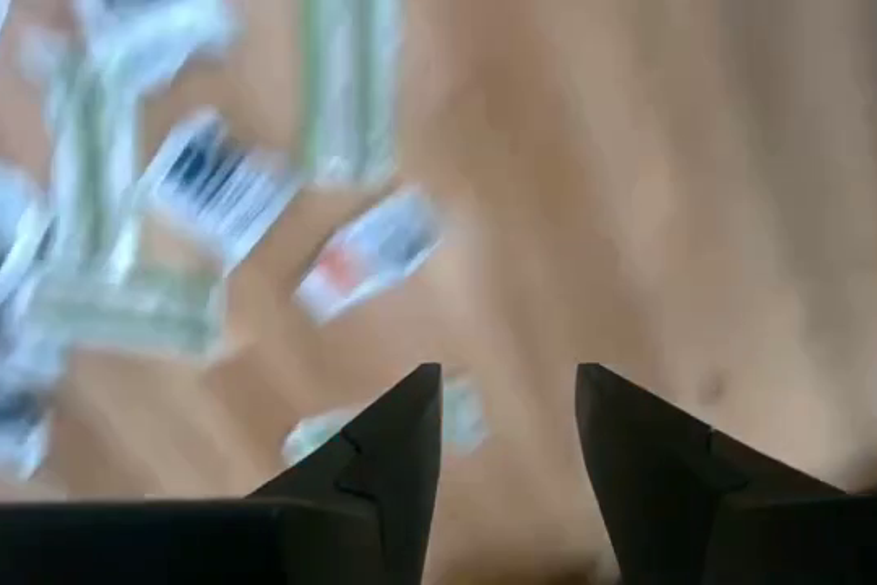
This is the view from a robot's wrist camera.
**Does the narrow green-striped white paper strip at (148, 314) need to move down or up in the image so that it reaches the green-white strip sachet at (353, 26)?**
up

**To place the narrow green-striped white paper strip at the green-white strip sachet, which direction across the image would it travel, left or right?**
right

